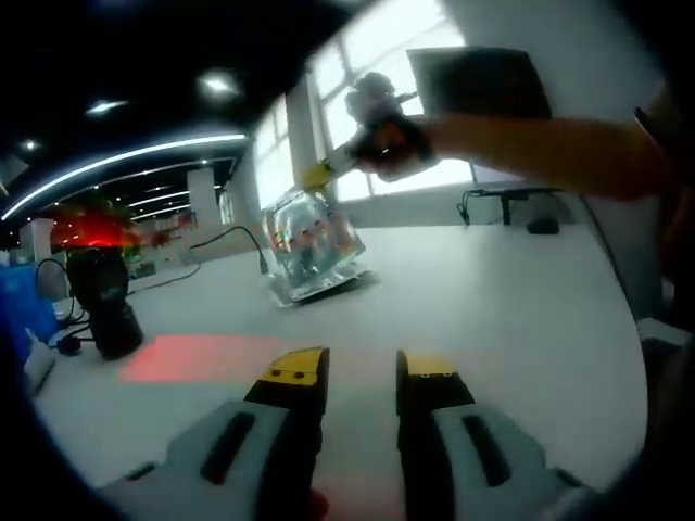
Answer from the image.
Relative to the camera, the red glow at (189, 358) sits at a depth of 18 centimeters.
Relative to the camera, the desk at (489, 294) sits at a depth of 23 centimeters.
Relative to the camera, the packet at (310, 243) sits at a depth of 34 centimeters.
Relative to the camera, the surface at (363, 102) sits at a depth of 26 centimeters.
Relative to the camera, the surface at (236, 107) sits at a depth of 258 centimeters.
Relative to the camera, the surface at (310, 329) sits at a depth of 24 centimeters.
